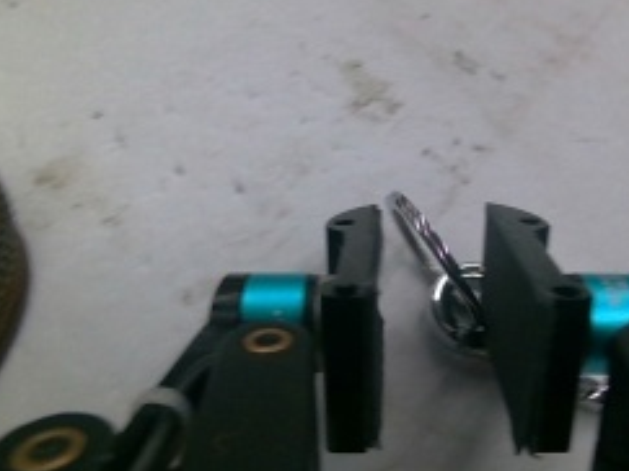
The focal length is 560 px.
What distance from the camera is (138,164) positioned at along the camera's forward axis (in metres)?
0.13

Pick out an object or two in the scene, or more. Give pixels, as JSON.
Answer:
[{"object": "small silver metal ring", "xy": [443, 288]}]

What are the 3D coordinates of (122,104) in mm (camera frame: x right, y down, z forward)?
(-45, -31, 142)

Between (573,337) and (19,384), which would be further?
(19,384)

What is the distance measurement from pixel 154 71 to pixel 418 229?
78 mm

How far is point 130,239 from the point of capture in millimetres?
123

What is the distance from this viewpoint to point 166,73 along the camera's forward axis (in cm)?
14.8

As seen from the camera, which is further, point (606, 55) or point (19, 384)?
point (606, 55)

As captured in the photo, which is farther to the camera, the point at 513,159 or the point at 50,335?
the point at 513,159

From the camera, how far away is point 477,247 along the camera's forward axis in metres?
0.12

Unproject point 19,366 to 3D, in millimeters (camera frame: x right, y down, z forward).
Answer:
(-53, 24, 109)

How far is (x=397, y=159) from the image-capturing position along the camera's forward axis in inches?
5.38

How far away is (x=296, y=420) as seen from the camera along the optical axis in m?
0.06

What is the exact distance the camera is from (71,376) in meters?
0.11

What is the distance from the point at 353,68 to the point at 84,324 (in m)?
0.09

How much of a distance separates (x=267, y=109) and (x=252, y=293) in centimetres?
7.1

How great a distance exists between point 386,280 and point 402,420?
2.9cm

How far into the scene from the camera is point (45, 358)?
4.31 inches
